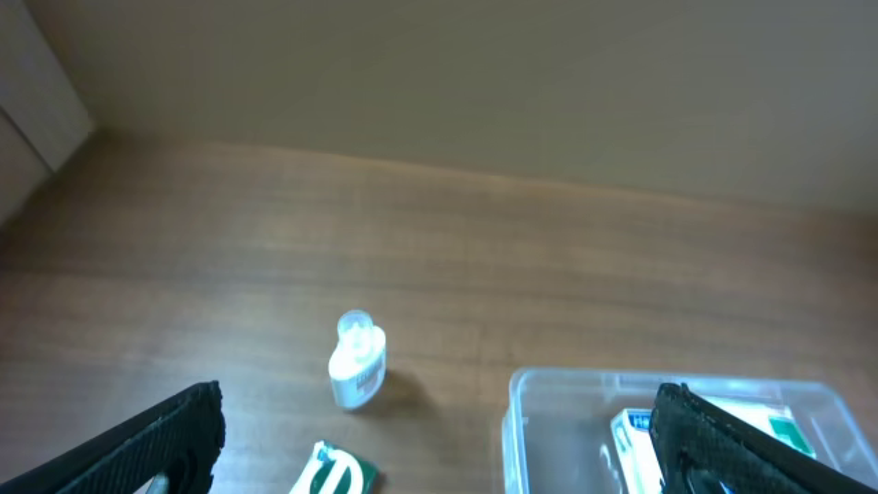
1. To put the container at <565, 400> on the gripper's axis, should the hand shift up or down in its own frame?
down
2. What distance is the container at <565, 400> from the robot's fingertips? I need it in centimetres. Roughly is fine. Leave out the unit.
44
